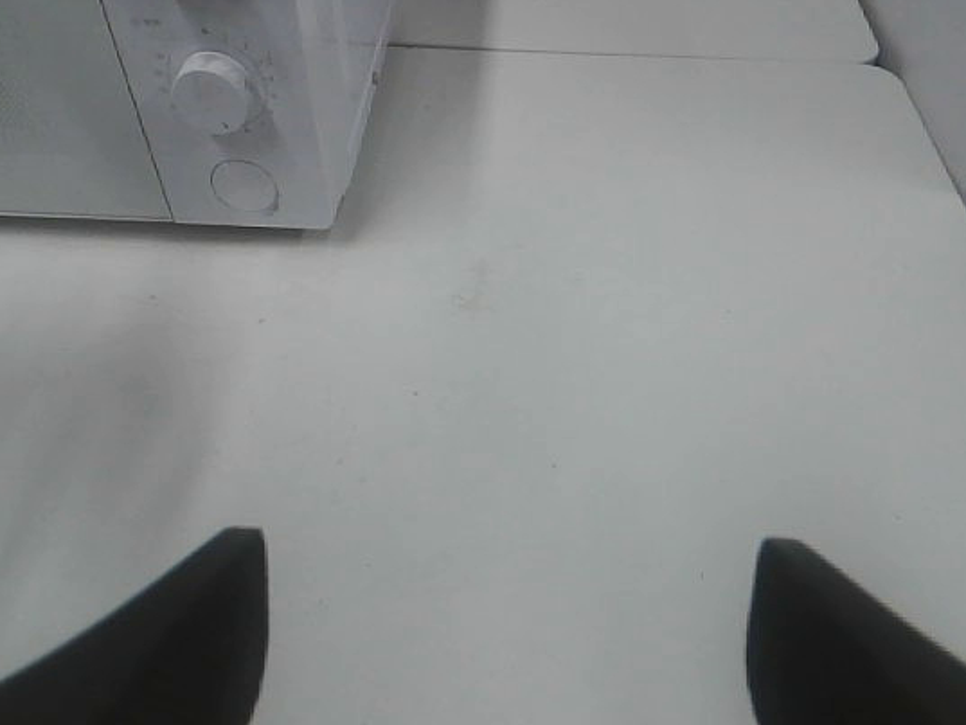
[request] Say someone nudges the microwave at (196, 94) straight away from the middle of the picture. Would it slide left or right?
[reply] left
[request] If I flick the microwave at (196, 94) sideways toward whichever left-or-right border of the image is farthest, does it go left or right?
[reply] right
